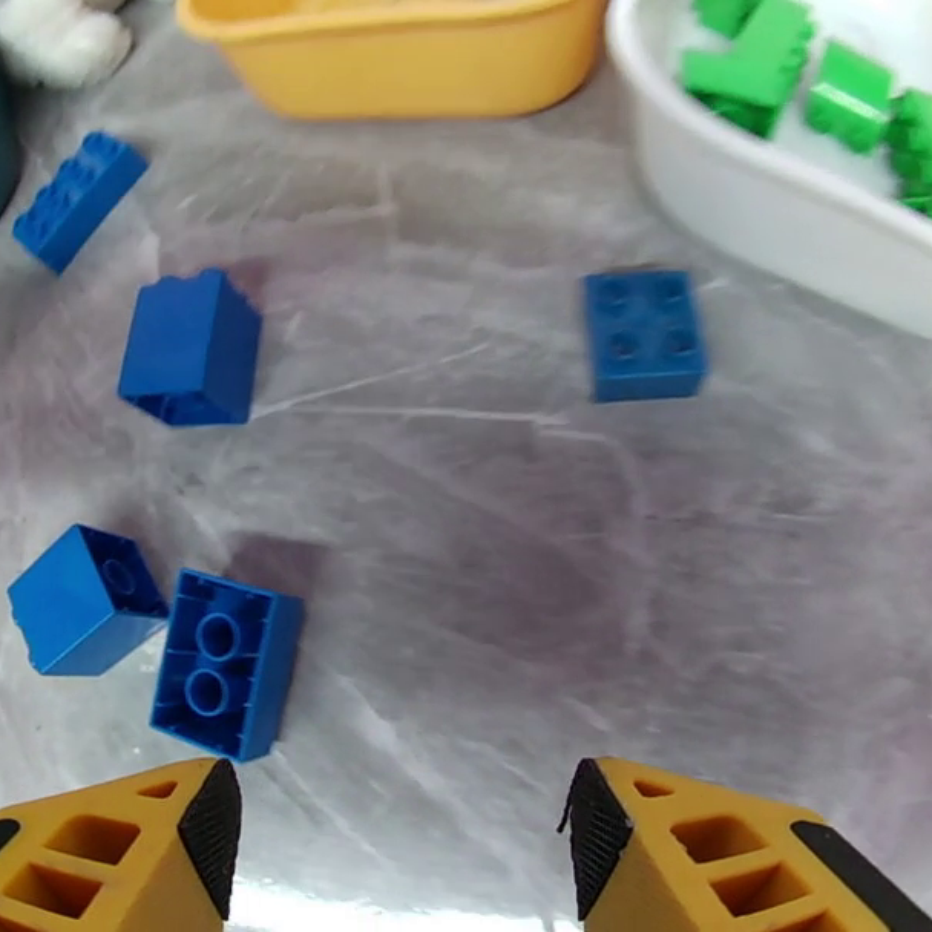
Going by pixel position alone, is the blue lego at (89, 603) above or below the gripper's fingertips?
above
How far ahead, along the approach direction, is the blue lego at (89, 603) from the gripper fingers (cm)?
7.4
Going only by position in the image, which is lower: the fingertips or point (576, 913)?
point (576, 913)
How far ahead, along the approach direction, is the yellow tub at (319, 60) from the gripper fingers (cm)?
16.8
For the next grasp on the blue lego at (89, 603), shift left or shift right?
left
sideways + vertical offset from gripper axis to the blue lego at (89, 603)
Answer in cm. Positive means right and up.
[-9.1, -2.6]
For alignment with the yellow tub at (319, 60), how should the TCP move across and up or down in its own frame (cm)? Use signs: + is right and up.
[-2.8, 12.3]
